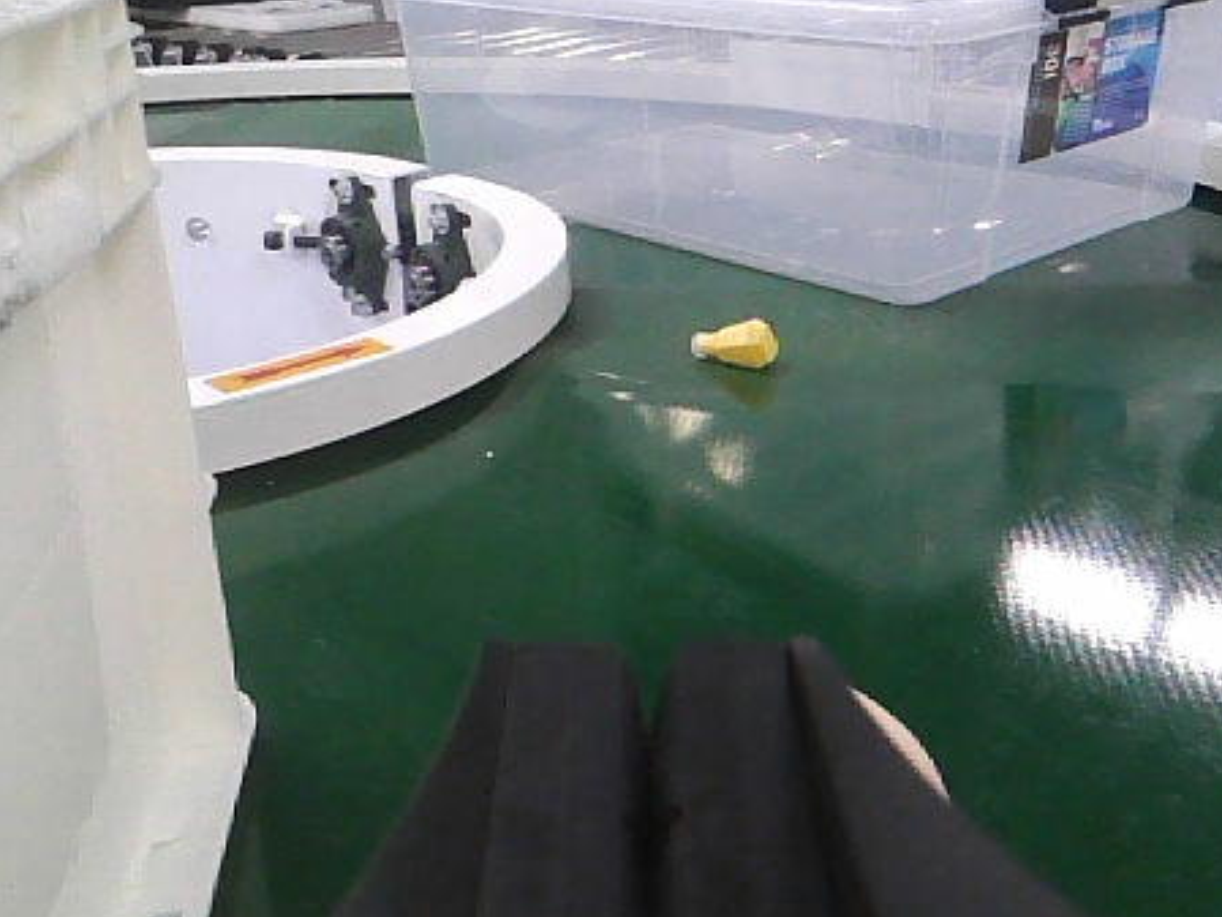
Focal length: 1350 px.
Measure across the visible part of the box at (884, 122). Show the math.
True size ≈ 60.4 cm
Edges: (420, 122), (1204, 122)
Size in pixels = 1204 - 420 = 784 px
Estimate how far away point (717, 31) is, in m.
0.835
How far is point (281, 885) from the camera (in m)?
0.359
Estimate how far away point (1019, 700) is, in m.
0.429
